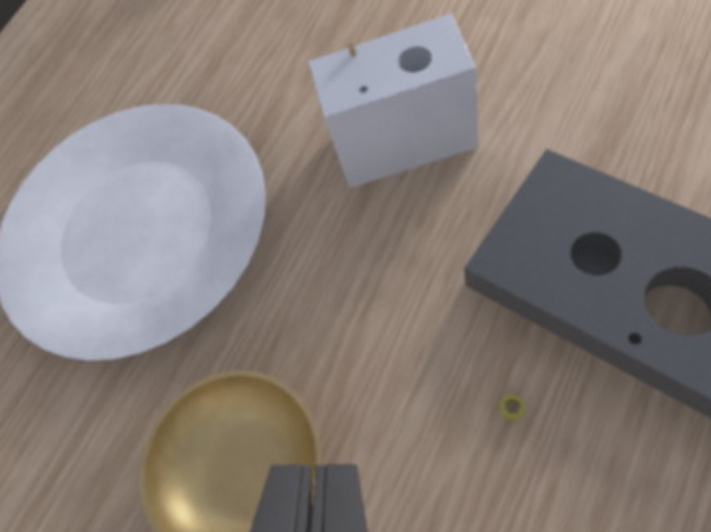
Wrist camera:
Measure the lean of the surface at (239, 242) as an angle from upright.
76 degrees
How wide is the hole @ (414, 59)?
20 mm
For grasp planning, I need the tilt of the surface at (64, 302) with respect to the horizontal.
20 degrees
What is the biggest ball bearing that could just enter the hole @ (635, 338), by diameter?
7 mm
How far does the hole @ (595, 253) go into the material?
22 mm
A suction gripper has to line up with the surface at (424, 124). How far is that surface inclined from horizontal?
90 degrees
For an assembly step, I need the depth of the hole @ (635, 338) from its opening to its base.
12 mm
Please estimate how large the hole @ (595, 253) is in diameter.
27 mm
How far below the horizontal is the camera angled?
62 degrees
